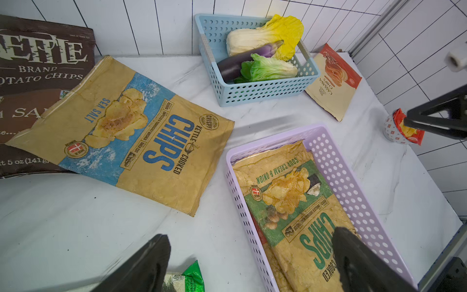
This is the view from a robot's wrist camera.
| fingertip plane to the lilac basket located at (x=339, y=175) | 23.7 cm |
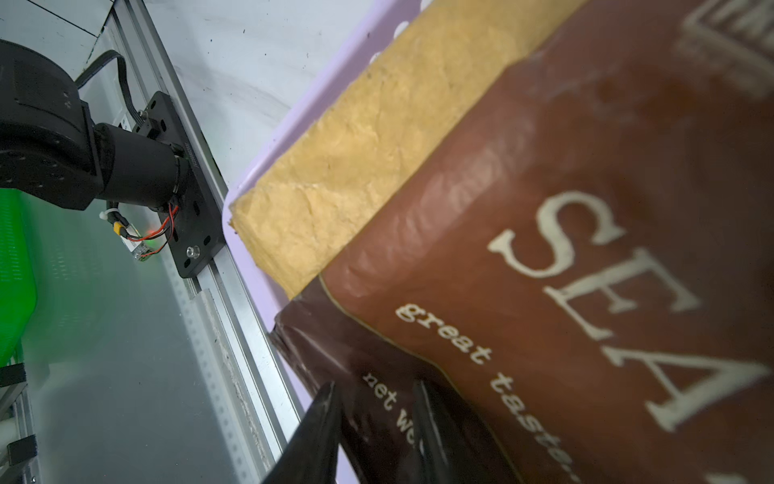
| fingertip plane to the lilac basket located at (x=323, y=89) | 7.3 cm |
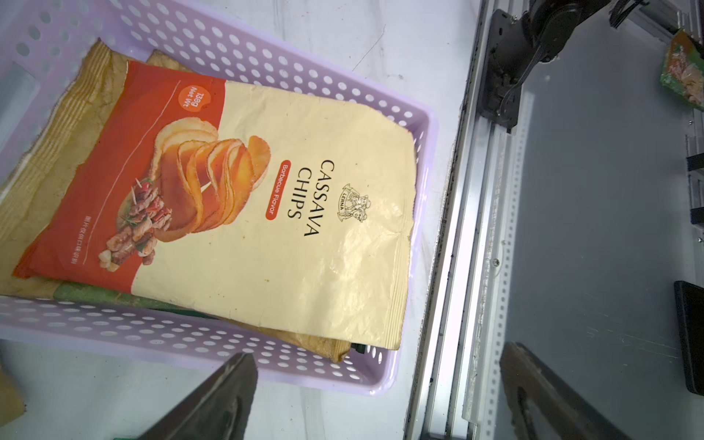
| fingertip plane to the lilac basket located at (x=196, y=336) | 6.5 cm |
